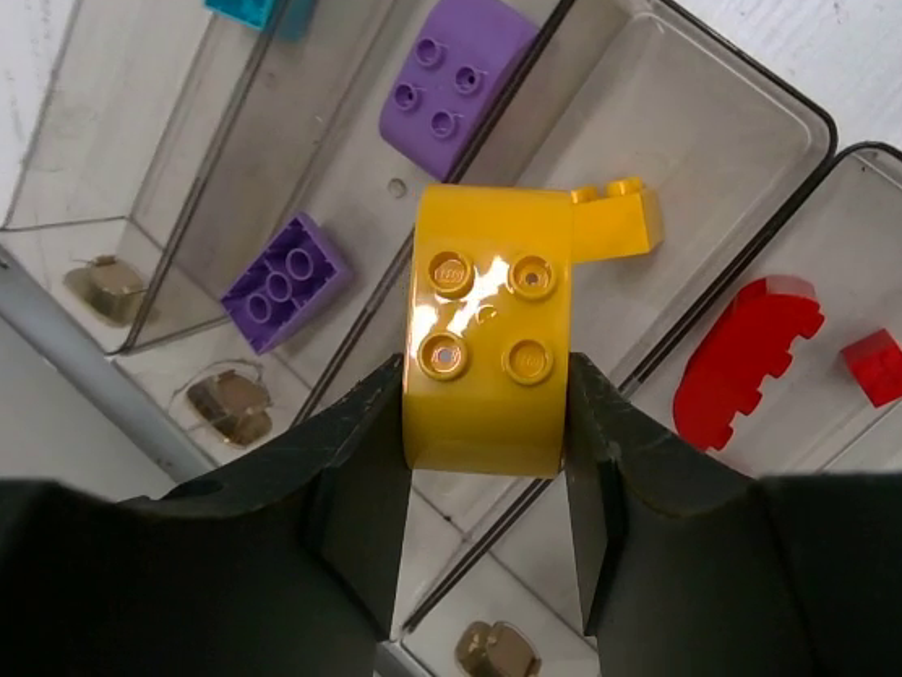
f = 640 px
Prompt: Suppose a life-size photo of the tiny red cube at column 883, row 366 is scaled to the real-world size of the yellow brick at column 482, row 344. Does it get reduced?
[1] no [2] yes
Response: [1]

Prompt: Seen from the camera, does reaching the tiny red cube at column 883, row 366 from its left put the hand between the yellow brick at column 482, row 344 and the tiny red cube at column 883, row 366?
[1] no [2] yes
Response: [2]

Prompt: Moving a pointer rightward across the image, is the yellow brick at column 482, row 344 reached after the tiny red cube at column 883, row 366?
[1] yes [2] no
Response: [2]

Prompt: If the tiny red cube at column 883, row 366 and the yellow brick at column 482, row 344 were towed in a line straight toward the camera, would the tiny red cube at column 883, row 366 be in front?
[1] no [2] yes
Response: [1]

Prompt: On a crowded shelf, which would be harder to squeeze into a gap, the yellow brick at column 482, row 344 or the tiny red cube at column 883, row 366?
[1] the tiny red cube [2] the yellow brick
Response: [2]

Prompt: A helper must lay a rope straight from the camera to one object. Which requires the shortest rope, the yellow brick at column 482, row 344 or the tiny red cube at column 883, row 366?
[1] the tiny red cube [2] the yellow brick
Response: [2]

